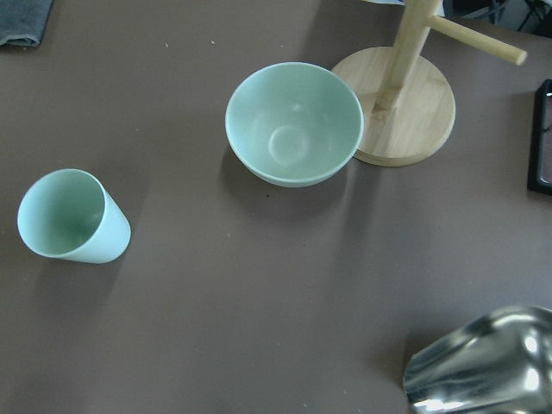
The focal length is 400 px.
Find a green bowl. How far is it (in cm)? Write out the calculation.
Pixel: (296, 118)
Opposite edges: (248, 77), (339, 168)
Apparent size = sqrt((339 - 248)^2 + (168 - 77)^2) = 129 px
Actual size: about 13.3 cm
Depth = focal length * actual size / apparent size = 400 * 13.3 / 129 = 41.2 cm
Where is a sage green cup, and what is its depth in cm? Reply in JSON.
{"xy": [70, 220], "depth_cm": 39.9}
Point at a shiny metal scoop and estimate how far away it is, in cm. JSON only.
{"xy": [489, 366], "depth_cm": 33.6}
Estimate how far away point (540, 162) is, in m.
0.411
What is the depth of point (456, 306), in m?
0.379
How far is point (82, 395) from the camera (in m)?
0.362
